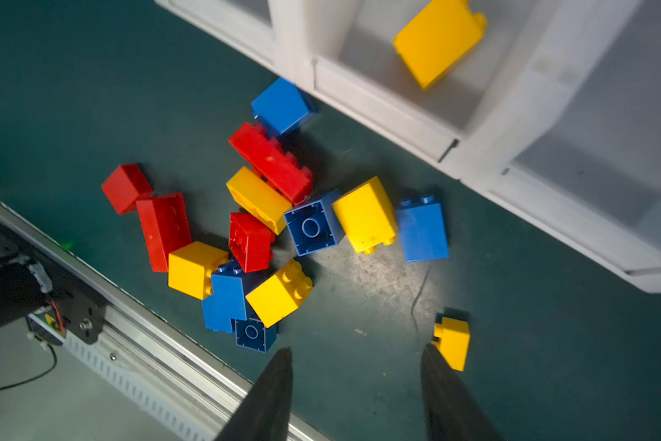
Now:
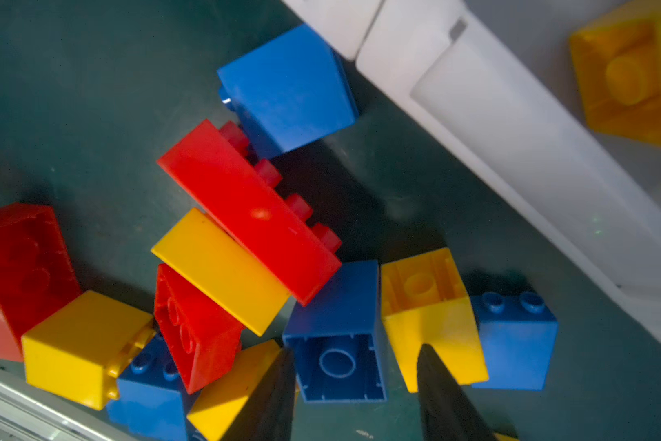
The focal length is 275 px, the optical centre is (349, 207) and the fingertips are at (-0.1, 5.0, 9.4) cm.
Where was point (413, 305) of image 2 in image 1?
[346, 195]
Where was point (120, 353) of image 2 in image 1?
[212, 264]
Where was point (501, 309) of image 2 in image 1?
[408, 203]
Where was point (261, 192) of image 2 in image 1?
[270, 149]
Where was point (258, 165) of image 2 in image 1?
[270, 139]
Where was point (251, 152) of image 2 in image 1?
[266, 134]
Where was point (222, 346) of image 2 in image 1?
[261, 241]
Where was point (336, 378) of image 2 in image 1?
[311, 237]
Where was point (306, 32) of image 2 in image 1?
[282, 80]
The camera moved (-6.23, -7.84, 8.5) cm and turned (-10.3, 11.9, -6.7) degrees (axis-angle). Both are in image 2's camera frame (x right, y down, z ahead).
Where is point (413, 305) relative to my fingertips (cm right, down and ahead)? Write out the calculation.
In image 1: (346, 195)
Lens distortion: small
Without the rotation = (346, 195) rotated by (10.3, -11.9, 6.7) degrees = (292, 140)
Parallax in y = 140 - 305 = -165 px
Pixels from centre = 140 - 207 = -67 px
Depth = (focal length * move down - pixels from centre * move ahead) / parallax = (275 * (-7.84) - (-67) * 8.5) / (-165) = (-2156 - (-569.5)) / (-165) = -1586.5 / (-165) = 9.6 cm
Right of the camera: about 2.2 cm
Down from the camera: about 3.2 cm
Offset = (right, down, depth) - fingertips = (2.2, 3.2, 9.6) - (-0.1, 5.0, 9.4) = (2.3, -1.8, 0.2) cm
Would closing now pinch that exact spot? maybe
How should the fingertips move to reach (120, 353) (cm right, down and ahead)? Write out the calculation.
In image 1: (212, 264)
Lens distortion: small
Without the rotation = (212, 264) rotated by (10.3, -11.9, 6.7) degrees = (131, 196)
Parallax in y = 196 - 353 = -157 px
Pixels from centre = 196 - 207 = -11 px
Depth = (focal length * move down - pixels from centre * move ahead) / parallax = (275 * (-7.84) - (-11) * 8.5) / (-157) = (-2156 - (-93.5)) / (-157) = -2062.5 / (-157) = 13.1 cm
Right of the camera: about -11.0 cm
Down from the camera: about 6.5 cm
Offset = (right, down, depth) - fingertips = (-11.0, 6.5, 13.1) - (-0.1, 5.0, 9.4) = (-10.9, 1.5, 3.7) cm
Would closing now pinch that exact spot? no
